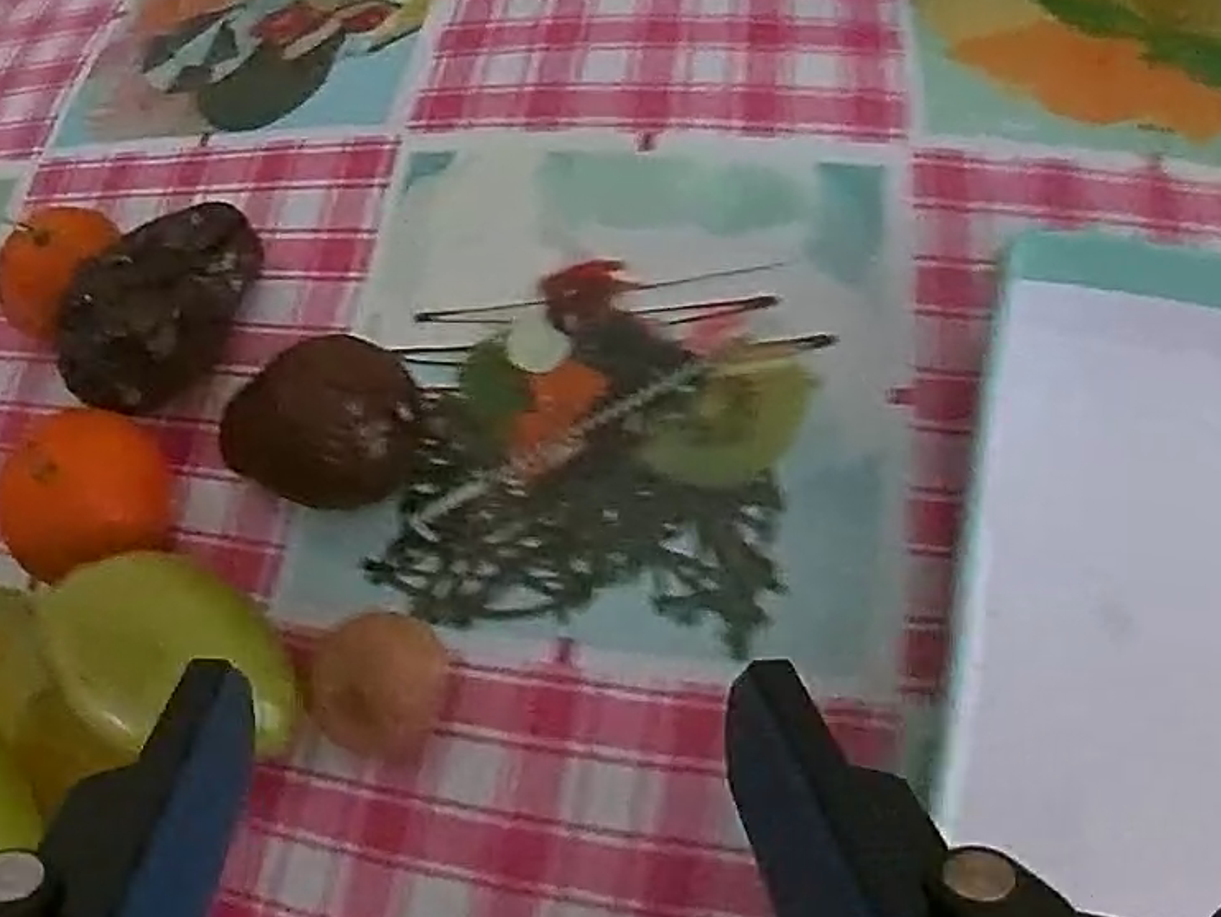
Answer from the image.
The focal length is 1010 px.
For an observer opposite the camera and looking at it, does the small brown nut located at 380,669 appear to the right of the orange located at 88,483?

no

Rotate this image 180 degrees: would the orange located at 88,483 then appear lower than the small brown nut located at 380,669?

yes

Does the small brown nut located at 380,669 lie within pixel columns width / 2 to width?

no

